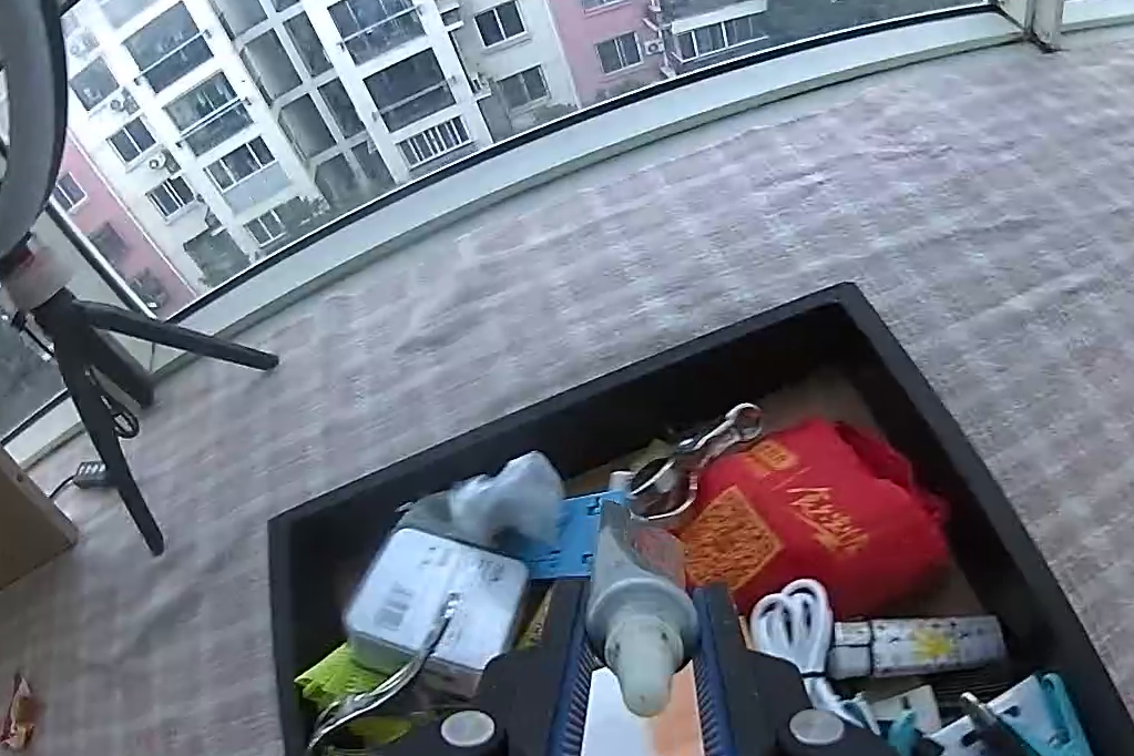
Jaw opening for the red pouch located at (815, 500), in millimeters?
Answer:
approximately 100 millimeters
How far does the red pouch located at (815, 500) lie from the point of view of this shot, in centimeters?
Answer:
approximately 26.2 centimeters
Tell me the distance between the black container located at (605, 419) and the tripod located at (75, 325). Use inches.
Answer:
approximately 14.2 inches
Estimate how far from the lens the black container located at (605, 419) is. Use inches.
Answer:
approximately 12.9 inches
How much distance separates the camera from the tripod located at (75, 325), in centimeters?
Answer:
approximately 33.3 centimeters
